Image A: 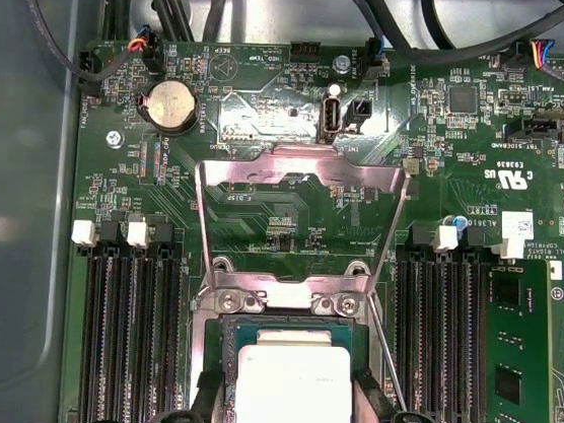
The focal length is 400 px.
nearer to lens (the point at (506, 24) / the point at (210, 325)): point at (210, 325)
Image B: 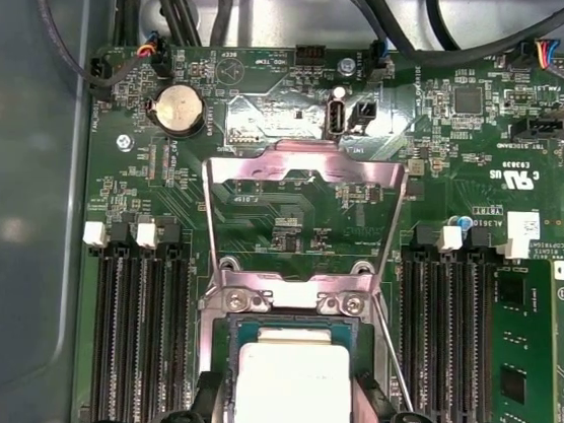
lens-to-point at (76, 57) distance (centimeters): 16
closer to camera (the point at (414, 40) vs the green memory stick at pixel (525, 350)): green memory stick at pixel (525, 350)
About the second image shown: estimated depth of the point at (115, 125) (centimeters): 17
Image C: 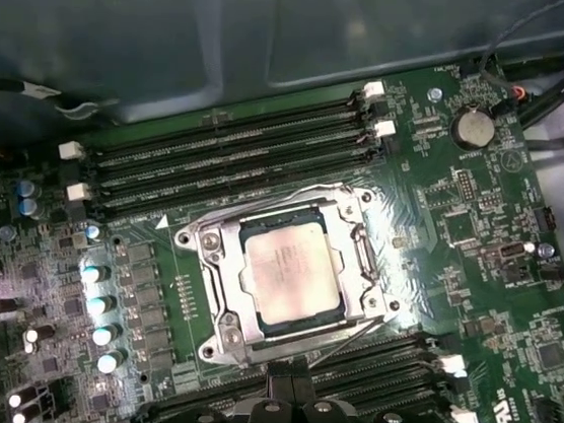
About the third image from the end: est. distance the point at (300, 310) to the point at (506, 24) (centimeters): 16
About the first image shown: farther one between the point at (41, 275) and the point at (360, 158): point at (360, 158)
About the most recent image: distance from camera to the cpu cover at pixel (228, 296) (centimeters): 19
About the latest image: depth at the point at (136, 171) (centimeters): 19
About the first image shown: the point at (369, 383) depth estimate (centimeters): 14
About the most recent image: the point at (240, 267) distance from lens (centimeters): 19
